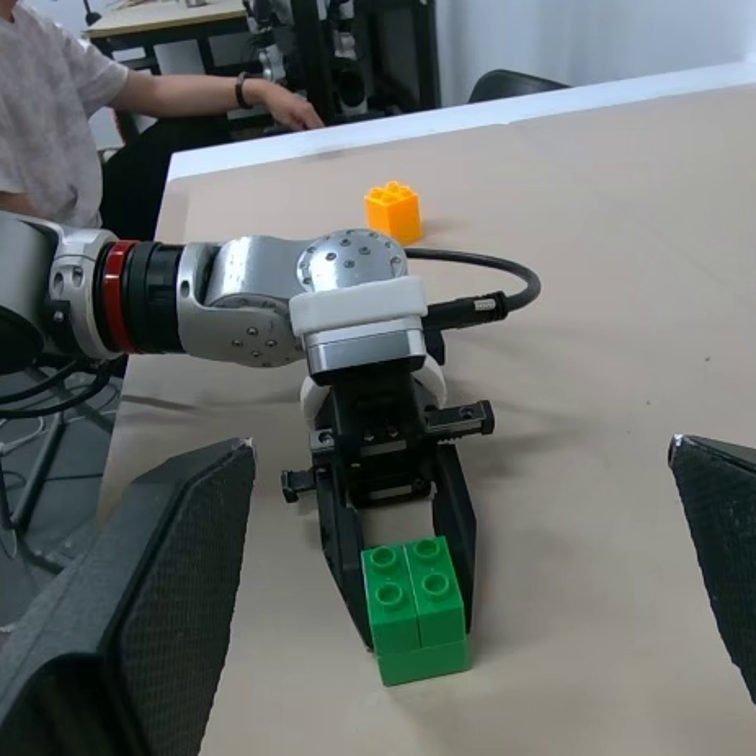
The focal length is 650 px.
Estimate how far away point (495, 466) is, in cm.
31.8
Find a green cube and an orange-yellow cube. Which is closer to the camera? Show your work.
Green cube: pixel (433, 578), depth ≈ 22.5 cm
Orange-yellow cube: pixel (394, 204), depth ≈ 51.1 cm
Depths: 22.5 < 51.1
Answer: green cube
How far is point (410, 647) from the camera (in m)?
0.223
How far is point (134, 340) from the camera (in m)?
0.321
